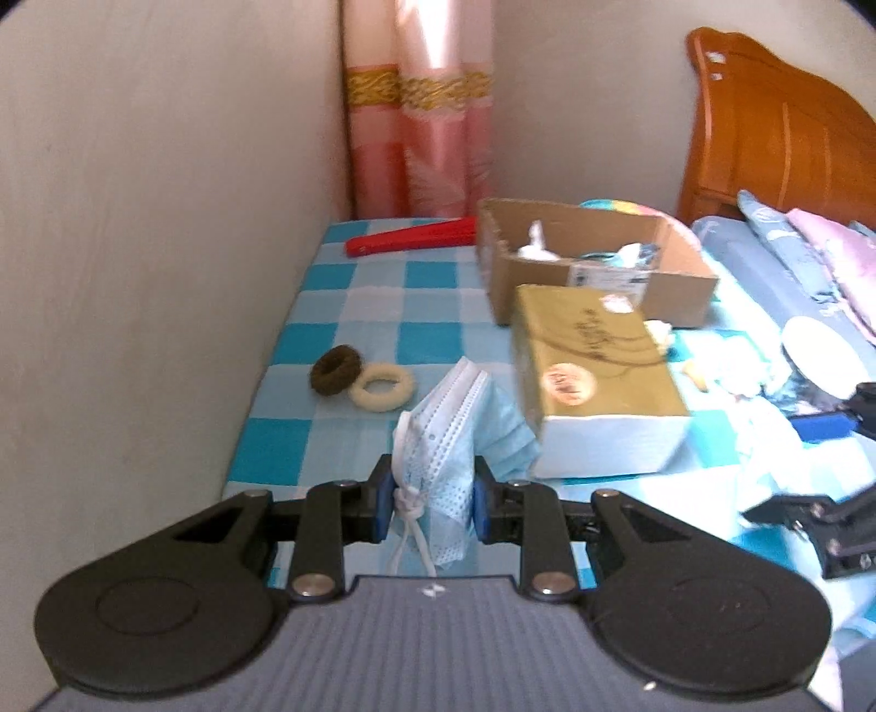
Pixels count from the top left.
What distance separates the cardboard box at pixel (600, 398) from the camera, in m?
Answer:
Its depth is about 0.213 metres.
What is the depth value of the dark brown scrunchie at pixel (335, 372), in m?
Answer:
It's roughly 0.291 metres from the lens.
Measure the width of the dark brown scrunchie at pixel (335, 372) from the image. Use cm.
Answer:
Close to 4.2 centimetres.
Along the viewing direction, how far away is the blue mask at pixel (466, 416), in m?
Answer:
Estimated at 0.141 metres.
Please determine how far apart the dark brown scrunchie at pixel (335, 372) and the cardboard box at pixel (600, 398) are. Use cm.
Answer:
18.2 centimetres
